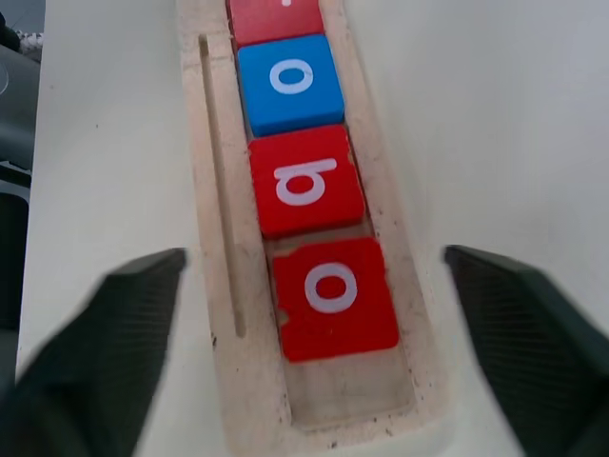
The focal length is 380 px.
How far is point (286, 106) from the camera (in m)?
0.116
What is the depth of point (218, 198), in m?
0.115
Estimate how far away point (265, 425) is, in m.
0.096
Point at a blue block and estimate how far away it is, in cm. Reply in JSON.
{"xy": [290, 85], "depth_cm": 11.8}
